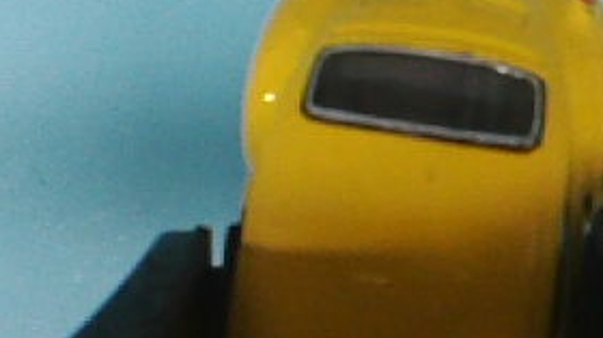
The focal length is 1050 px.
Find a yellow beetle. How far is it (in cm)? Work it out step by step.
Position in the image: (433, 89)
Endpoints: (237, 265), (565, 312)
Size in pixels = √((565 - 237)² + (312 - 265)²) = 331 px
Actual size ≈ 3.4 cm
Depth = focal length × actual size / size in pixels = 1050 × 3.4 / 331 = 10.8 cm
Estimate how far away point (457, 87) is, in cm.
11.3
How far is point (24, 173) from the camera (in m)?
0.233
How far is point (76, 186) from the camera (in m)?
0.233
